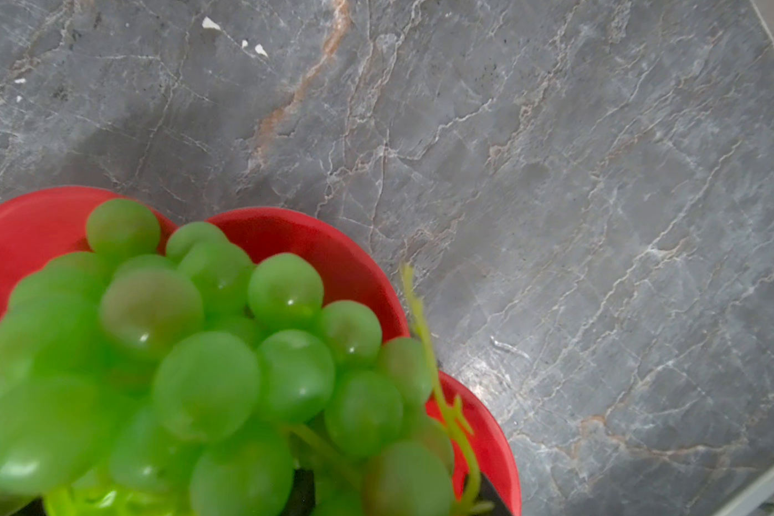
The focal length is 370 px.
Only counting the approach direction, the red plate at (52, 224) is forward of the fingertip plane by 58 mm.
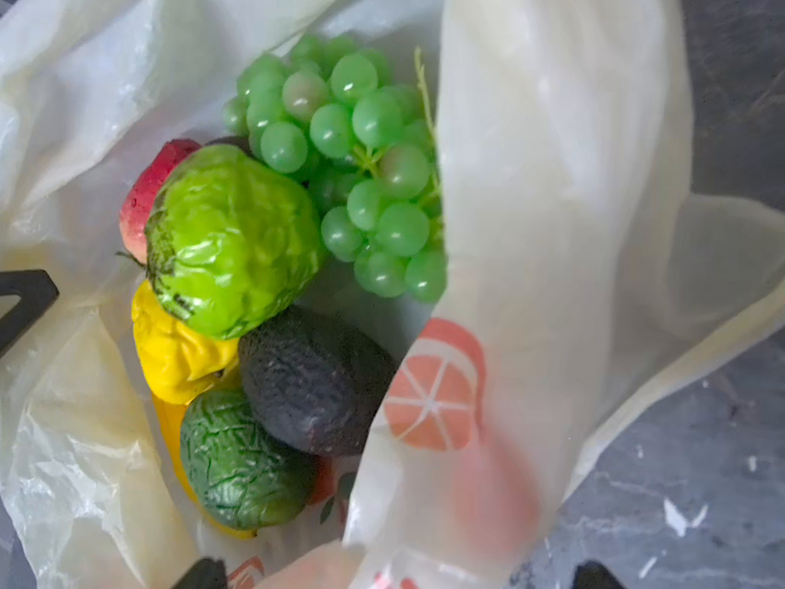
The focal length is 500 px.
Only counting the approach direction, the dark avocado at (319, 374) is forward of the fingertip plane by 91 mm.
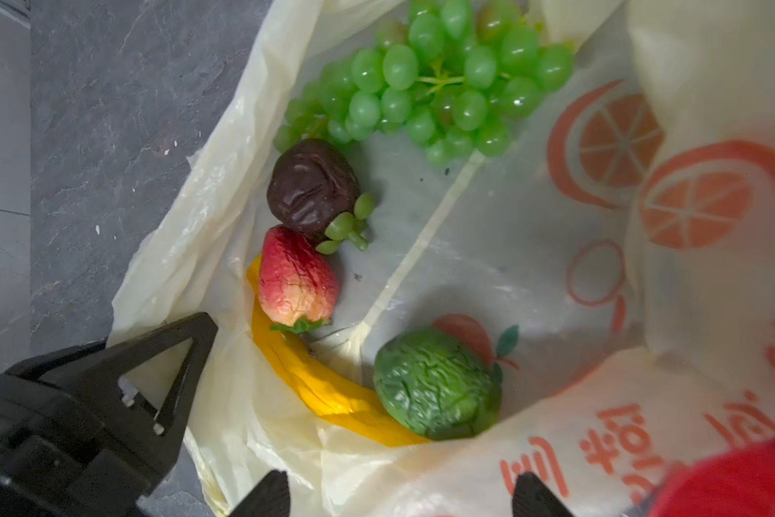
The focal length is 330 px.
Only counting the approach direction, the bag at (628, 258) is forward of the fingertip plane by 105 mm.
